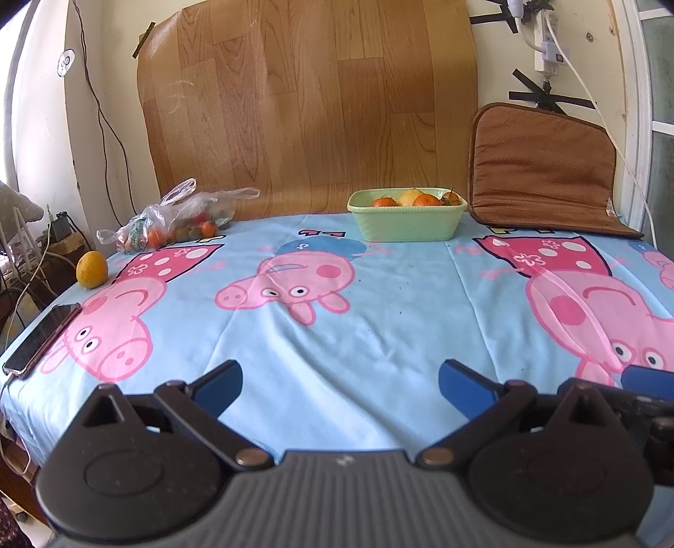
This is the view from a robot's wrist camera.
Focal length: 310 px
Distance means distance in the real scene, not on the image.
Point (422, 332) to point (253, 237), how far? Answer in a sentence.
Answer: Measured point to point, point (422, 332) and point (253, 237) are 359 mm apart.
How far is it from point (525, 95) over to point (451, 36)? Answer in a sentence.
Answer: Taking depth into account, point (525, 95) and point (451, 36) are 191 mm apart.
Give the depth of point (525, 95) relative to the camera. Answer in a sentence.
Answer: From the look of it, point (525, 95) is 471 mm from the camera.
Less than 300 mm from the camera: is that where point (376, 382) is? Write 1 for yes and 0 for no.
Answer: 1
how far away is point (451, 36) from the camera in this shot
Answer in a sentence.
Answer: Point (451, 36) sits 423 mm from the camera.
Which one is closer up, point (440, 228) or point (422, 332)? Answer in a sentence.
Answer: Between point (440, 228) and point (422, 332), the one more in the foreground is point (422, 332).
